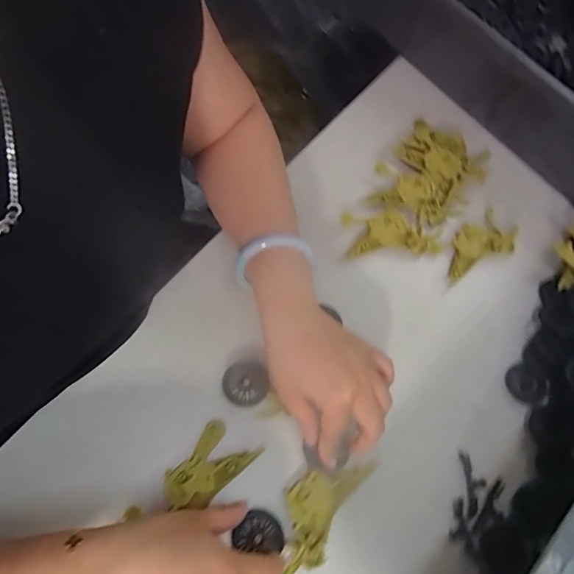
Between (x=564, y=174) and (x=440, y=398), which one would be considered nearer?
(x=440, y=398)

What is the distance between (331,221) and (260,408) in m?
0.204

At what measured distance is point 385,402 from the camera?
0.345 metres

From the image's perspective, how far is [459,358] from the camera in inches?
16.52

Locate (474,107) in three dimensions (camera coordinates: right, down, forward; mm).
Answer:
(208, -199, 505)

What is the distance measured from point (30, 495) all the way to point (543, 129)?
1.797 feet

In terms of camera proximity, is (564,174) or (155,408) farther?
(564,174)

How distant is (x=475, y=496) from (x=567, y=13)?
603 mm

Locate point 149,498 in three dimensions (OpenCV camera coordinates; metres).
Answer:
(-0.103, 0.158, 0.338)

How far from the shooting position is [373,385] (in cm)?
34.1

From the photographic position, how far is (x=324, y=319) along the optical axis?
0.348m

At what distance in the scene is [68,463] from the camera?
0.338 metres

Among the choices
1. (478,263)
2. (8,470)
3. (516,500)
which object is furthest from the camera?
(478,263)

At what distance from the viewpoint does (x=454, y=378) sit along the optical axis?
1.357 feet

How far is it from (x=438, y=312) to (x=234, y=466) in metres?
0.236

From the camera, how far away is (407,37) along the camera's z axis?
511 mm

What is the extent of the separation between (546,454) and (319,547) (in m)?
0.211

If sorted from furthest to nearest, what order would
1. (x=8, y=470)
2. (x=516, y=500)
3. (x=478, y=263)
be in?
1. (x=478, y=263)
2. (x=516, y=500)
3. (x=8, y=470)

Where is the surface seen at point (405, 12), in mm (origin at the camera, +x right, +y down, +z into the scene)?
(129, -300, 495)

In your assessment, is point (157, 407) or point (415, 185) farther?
point (415, 185)

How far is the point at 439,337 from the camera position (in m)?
0.427

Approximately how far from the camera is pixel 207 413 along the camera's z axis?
1.198ft

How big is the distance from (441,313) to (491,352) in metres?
0.057
